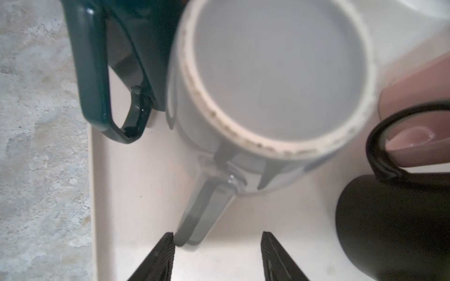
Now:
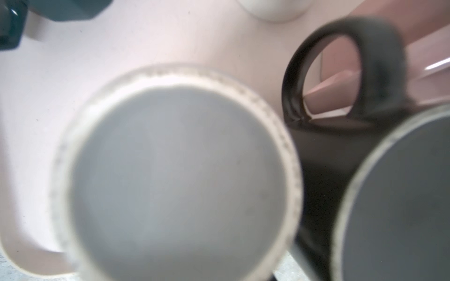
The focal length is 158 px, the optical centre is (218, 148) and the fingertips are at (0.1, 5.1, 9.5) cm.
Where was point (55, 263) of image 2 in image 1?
out of view
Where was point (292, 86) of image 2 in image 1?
[375, 147]
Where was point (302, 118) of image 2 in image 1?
[398, 174]
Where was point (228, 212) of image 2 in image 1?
out of view
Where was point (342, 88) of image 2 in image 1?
[445, 147]
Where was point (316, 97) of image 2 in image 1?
[407, 154]
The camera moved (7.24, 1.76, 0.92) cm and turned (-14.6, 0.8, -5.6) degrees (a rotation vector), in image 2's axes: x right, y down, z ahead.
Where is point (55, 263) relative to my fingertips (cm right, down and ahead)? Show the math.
Match in image 1: out of view, so can't triangulate
Estimated depth ≈ 13.7 cm
Right of the camera ≈ -14.2 cm
Down from the camera ≈ 9.3 cm
Offset = (right, down, depth) - fingertips = (-14.2, 9.3, 13.7) - (0.1, 5.1, 9.5) = (-14.3, 4.2, 4.2) cm
Would the fingertips close on that exact spot? no
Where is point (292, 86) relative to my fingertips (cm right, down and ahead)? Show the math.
Match in image 1: (375, 147)
Lens distortion: small
Corrected for the turn = (375, 147) rotated by (14.6, -0.8, 5.6) degrees = (375, 122)
Disparity in x = 375 - 292 = 83 px
Pixels from centre = 375 - 218 = 157 px
Depth = (focal length × move right - pixels from centre × move ahead) / disparity = (158 × 7.24 - 157 × 0.92) / 83 = (1143.92 - 144.44) / 83 = 999.48 / 83 = 12.0 cm
Right of the camera ≈ 5.7 cm
Down from the camera ≈ -4.5 cm
Offset = (right, down, depth) - fingertips = (5.7, -4.5, 12.0) - (0.1, 5.1, 9.5) = (5.6, -9.6, 2.5) cm
Would the fingertips close on that exact spot? no
